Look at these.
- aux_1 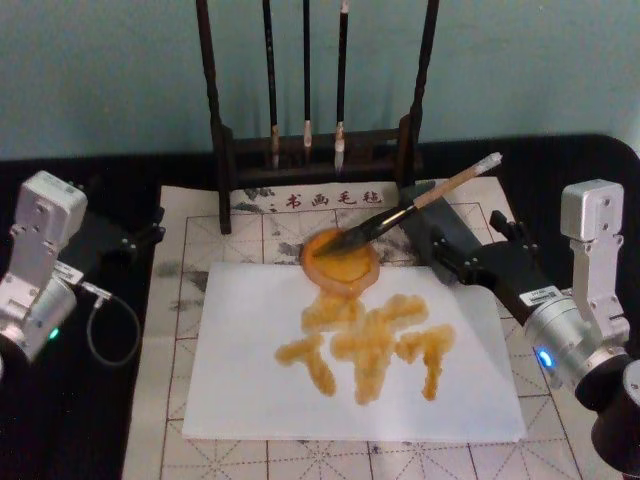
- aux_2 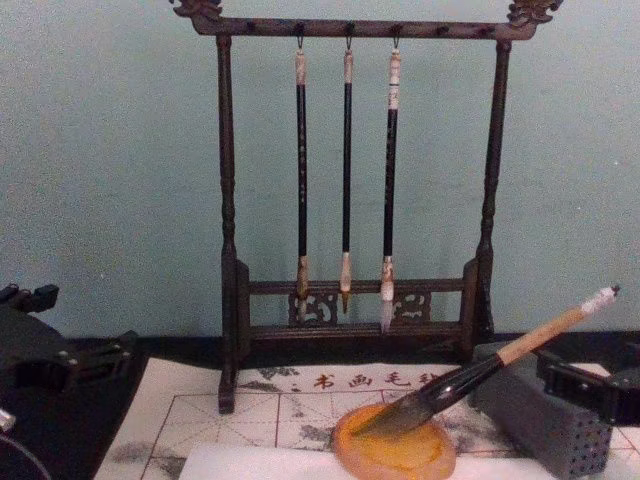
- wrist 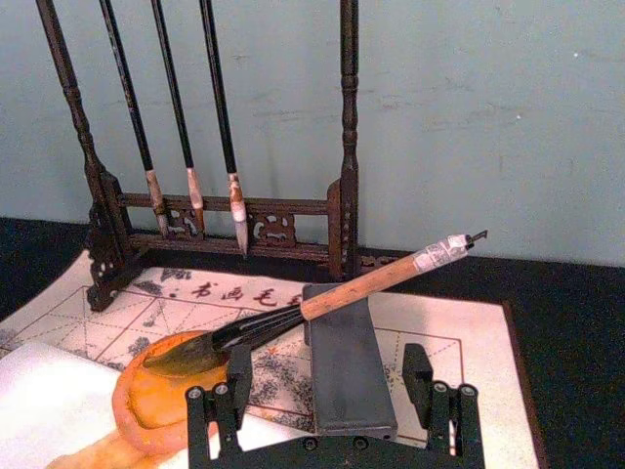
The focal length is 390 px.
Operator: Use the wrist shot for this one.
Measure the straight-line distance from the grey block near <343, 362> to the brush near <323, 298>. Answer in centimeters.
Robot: Measured point to point, the grey block near <343, 362> and the brush near <323, 298> are 4.5 centimeters apart.
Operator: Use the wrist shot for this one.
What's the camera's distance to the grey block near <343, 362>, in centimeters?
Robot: The depth of the grey block near <343, 362> is 23.6 centimeters.
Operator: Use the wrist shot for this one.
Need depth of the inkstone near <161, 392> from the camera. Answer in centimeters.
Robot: The distance from the camera to the inkstone near <161, 392> is 27.7 centimeters.
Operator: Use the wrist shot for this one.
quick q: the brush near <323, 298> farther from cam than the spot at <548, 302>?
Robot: no
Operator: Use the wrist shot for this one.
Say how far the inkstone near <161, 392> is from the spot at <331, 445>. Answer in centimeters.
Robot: Measured point to point, the inkstone near <161, 392> and the spot at <331, 445> are 21.8 centimeters apart.
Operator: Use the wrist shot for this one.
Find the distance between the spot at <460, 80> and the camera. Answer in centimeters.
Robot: Measured from the camera, the spot at <460, 80> is 36.3 centimeters away.
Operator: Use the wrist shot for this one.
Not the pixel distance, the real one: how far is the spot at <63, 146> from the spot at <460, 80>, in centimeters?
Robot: The distance separating the spot at <63, 146> and the spot at <460, 80> is roughly 51.8 centimeters.
